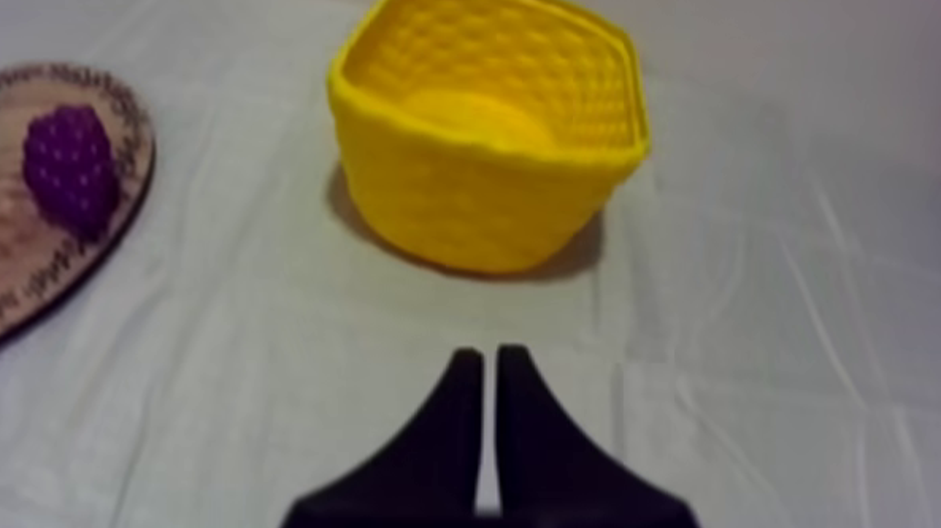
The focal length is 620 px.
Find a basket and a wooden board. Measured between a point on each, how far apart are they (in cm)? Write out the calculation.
Basket: at (487, 100), depth ~ 49.9 cm
Wooden board: at (27, 262), depth ~ 28.2 cm
Difference across the image ~ 29.8 cm
Depth difference = 49.9 - 28.2 = 21.7 cm
Total distance = sqrt(difference across the image**2 + depth difference**2) = sqrt(29.8**2 + 21.7**2) = 36.9 cm
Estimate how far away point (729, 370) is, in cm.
37.5
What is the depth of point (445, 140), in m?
0.287
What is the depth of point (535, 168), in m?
0.300
